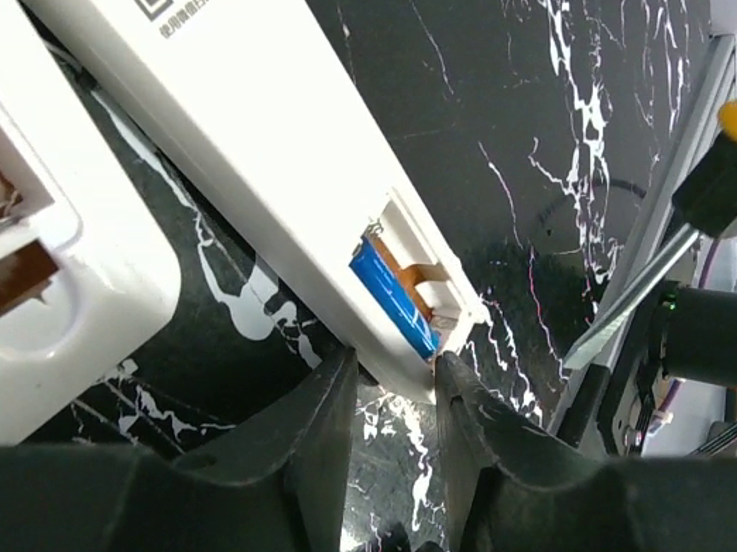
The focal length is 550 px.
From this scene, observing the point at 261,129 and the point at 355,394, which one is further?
the point at 355,394

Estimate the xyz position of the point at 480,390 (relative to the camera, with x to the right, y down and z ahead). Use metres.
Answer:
(0.023, 0.023, 0.110)

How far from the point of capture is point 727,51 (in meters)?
0.481

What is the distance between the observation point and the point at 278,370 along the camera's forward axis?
137mm

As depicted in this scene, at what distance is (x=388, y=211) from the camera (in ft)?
0.439

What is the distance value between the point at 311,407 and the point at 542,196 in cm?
17.2

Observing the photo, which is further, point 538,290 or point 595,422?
point 595,422

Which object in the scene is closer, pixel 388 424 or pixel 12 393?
pixel 12 393

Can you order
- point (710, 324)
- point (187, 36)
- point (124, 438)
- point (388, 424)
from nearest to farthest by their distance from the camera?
point (187, 36)
point (124, 438)
point (388, 424)
point (710, 324)

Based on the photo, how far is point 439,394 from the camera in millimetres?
129

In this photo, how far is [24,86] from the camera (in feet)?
0.251

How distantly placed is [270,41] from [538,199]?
0.524 feet

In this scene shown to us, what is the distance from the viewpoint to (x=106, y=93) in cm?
10.2

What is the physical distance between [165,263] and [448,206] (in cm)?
11.0

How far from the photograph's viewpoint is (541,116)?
0.744 ft

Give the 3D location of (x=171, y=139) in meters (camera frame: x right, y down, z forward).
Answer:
(-0.035, -0.024, 0.100)

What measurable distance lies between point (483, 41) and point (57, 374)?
16.7 centimetres

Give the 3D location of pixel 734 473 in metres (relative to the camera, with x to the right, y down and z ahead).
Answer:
(0.023, 0.012, 0.032)

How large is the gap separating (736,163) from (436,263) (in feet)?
0.241

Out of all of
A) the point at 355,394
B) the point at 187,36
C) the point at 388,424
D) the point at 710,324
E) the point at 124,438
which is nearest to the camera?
the point at 187,36

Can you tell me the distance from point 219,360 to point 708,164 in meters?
0.105

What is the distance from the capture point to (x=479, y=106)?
19.2 cm

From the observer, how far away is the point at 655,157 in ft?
1.164
